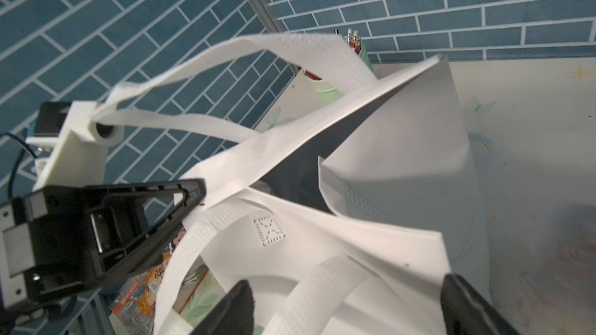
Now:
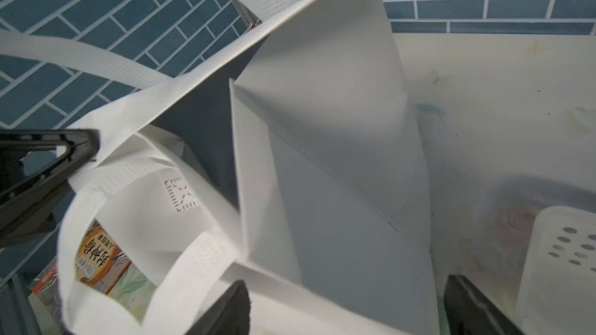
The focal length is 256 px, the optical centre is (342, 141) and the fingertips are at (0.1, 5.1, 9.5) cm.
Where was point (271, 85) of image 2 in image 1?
[351, 158]
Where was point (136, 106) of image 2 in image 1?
[236, 161]
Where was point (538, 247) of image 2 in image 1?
out of view
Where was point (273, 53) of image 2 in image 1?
[356, 129]
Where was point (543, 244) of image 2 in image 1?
out of view
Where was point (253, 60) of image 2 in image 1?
[342, 143]
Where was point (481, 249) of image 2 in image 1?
[543, 282]
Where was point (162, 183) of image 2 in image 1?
[251, 222]
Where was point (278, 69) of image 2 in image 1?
[359, 143]
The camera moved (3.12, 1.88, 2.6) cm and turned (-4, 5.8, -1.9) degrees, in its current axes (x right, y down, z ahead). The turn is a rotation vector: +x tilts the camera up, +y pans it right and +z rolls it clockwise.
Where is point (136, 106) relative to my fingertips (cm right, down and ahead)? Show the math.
In image 1: (236, 161)
Lens distortion: small
With the camera's turn undone = (236, 161) rotated by (4, -5.8, 1.9) degrees = (204, 139)
Disparity in x = 204 - 136 = 68 px
Pixels from centre = 204 - 342 = -138 px
Depth = (focal length * move right - pixels from centre * move ahead) / disparity = (256 * 3.12 - (-138) * 2.6) / 68 = (798.72 - (-358.8)) / 68 = 1157.52 / 68 = 17.0 cm
Right of the camera ~ -13.8 cm
Down from the camera ~ -2.2 cm
From the fingertips = (right, down, depth) - fingertips = (-13.8, -2.2, 17.0) - (0.1, 5.1, 9.5) = (-13.9, -7.3, 7.5) cm
Is that point where the fingertips would close? no
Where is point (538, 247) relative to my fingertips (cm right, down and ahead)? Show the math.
In image 1: out of view, so can't triangulate
Depth ~ 21.8 cm
Right of the camera ~ 16.8 cm
Down from the camera ~ 8.4 cm
From the fingertips = (right, down, depth) - fingertips = (16.8, 8.4, 21.8) - (0.1, 5.1, 9.5) = (16.7, 3.3, 12.3) cm
Is that point where the fingertips would close? no
